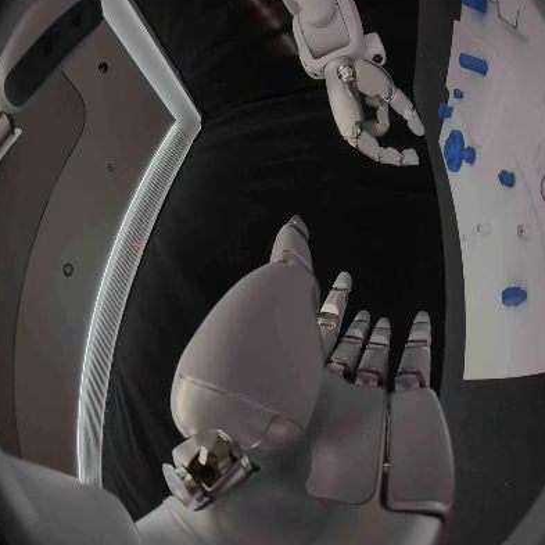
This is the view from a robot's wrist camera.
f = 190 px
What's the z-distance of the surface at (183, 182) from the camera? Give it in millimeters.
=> Approximately 1145 mm.
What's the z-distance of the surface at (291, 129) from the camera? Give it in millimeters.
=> Approximately 862 mm.
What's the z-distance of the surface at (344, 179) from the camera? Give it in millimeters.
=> Approximately 642 mm.
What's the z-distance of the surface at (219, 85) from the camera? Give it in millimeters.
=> Approximately 1101 mm.
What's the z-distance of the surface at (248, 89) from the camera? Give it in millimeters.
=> Approximately 1076 mm.
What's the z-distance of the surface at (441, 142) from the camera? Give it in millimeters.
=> Approximately 232 mm.
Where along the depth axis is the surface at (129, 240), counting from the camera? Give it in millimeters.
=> Approximately 1015 mm.
